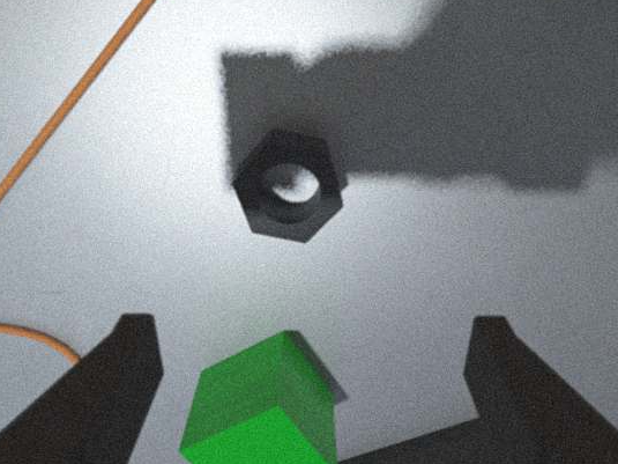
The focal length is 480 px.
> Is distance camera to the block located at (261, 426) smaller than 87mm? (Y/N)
N
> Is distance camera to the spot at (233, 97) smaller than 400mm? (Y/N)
Y
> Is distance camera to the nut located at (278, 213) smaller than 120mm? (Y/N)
N
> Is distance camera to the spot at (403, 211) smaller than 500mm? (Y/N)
Y
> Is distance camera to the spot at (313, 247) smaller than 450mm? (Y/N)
Y
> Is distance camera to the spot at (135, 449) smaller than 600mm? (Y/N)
Y
